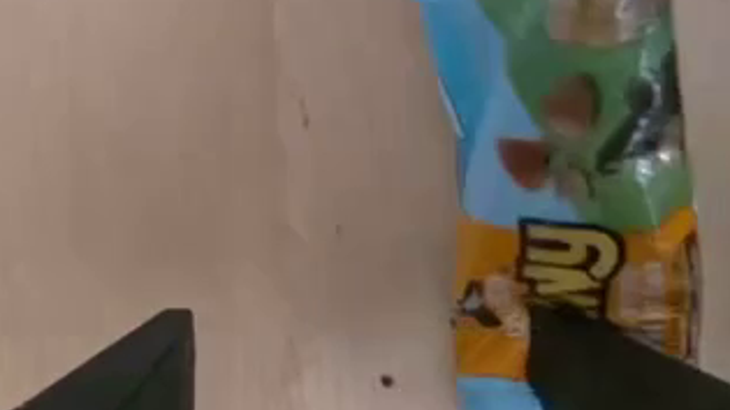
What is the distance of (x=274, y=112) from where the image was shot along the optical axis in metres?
0.104

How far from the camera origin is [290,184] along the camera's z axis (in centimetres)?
10.7

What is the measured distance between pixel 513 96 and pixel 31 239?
2.86 inches

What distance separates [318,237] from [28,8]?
52 millimetres

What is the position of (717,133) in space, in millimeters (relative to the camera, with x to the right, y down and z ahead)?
(47, -9, 105)

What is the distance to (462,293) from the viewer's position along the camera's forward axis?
103 mm

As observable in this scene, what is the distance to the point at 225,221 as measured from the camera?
0.108 m

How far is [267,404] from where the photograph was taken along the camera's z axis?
0.117 meters

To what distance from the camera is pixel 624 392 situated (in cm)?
8.3

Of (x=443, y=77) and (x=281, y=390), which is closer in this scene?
(x=443, y=77)

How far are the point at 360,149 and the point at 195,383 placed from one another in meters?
0.041

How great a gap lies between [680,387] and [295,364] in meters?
0.056

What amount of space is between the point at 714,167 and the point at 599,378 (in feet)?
0.122

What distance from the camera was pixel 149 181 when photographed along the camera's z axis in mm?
107

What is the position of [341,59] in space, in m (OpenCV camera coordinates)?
(-0.003, -0.020, 0.102)

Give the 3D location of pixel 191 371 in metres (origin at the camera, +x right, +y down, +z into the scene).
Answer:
(-0.025, 0.023, 0.102)

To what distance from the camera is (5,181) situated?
106 mm

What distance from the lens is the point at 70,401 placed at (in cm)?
7.1
